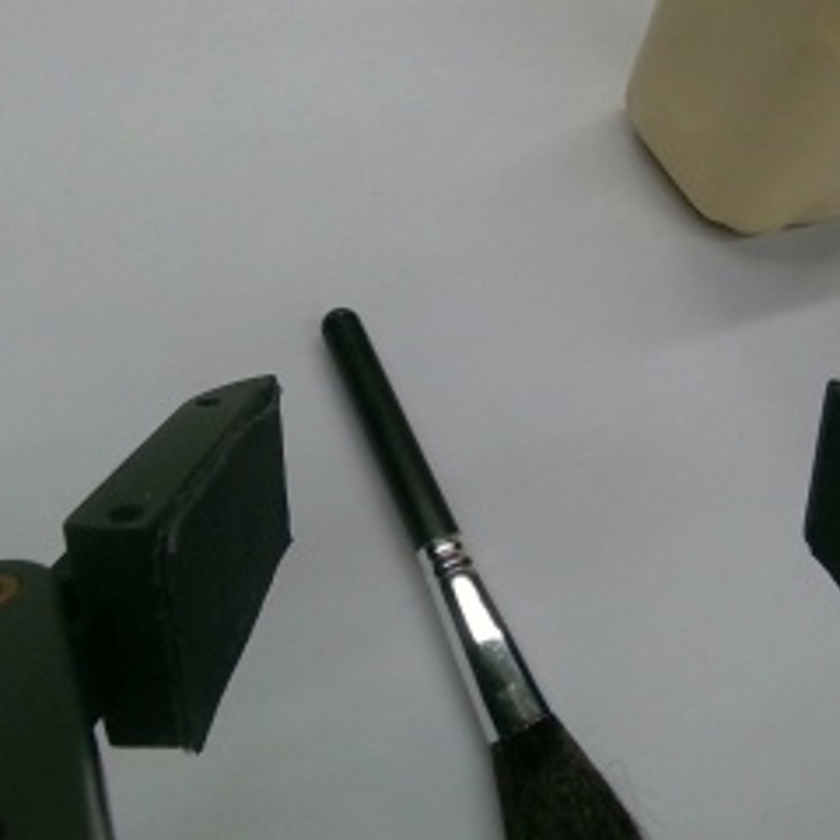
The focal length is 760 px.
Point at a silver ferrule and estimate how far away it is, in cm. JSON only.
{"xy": [491, 663], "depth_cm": 16.7}
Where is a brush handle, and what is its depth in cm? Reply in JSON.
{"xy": [425, 509], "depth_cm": 18.4}
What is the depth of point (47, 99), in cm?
25.1
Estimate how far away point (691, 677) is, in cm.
18.4
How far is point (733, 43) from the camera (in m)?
0.223
